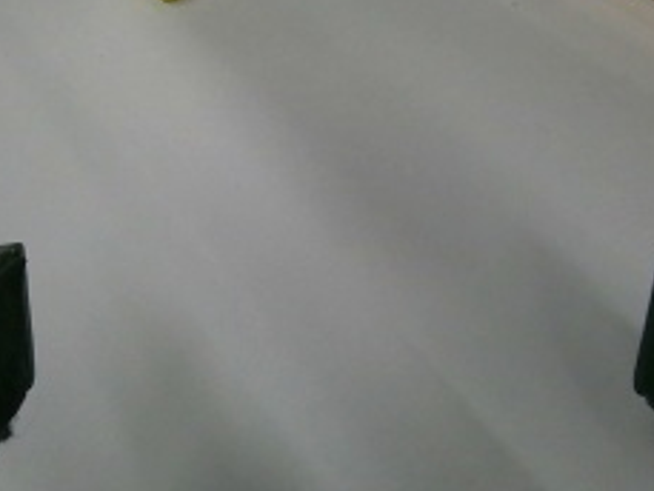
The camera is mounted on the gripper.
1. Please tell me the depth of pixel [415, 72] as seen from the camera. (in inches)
7.2 inches.
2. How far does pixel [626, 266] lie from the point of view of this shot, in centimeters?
14.8 centimeters.
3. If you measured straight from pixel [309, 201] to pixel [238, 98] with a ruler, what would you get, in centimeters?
4.3 centimeters.
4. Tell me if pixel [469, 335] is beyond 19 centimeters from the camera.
No.
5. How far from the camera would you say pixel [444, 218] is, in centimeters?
15.6 centimeters.
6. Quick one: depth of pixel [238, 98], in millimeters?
179 millimeters.
